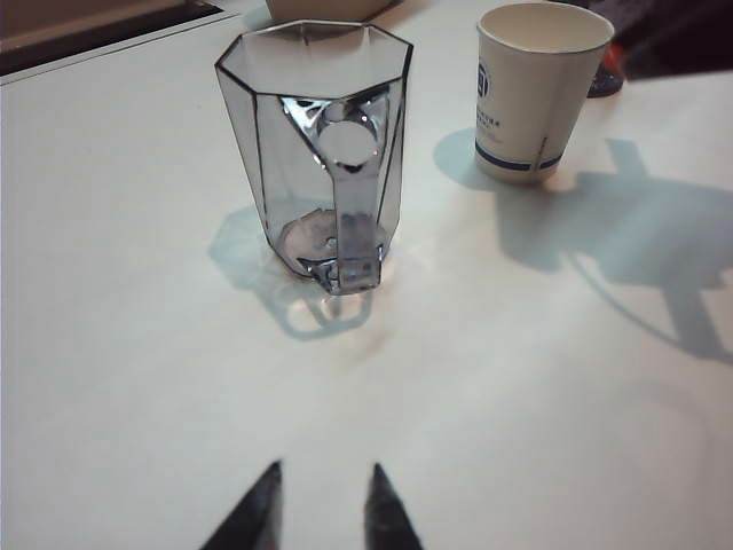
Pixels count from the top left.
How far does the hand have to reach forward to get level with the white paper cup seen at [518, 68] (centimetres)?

21.9cm

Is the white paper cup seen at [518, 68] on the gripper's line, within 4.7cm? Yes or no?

no

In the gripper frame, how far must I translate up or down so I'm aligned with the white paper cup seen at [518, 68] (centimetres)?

4.3cm up

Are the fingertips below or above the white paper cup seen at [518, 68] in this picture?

below

